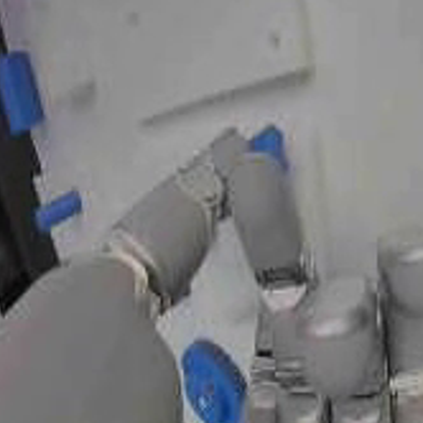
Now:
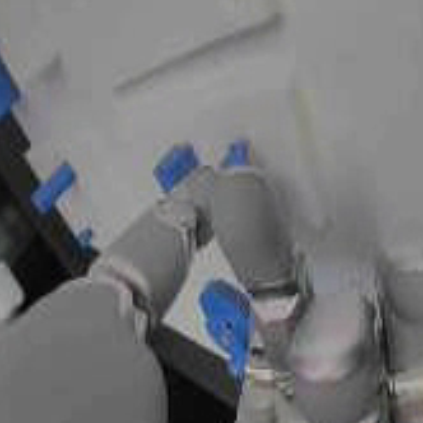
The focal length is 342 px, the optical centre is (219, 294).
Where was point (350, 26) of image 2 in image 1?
[373, 88]
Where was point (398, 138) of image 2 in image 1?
[406, 197]
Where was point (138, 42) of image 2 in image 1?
[177, 76]
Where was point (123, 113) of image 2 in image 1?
[144, 148]
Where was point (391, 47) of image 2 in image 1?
[407, 109]
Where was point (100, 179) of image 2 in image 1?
[106, 212]
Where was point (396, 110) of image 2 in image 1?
[406, 169]
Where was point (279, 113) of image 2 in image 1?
[298, 159]
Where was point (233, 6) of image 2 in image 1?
[273, 53]
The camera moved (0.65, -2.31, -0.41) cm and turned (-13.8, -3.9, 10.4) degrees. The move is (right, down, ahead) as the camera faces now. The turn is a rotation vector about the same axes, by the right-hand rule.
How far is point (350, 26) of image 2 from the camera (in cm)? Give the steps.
Match in image 1: (373, 88)
Lens distortion: too large to triangulate
Depth: about 8.2 cm
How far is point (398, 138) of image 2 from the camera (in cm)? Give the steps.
Match in image 1: (406, 197)
Lens distortion: too large to triangulate
Depth: about 9.5 cm
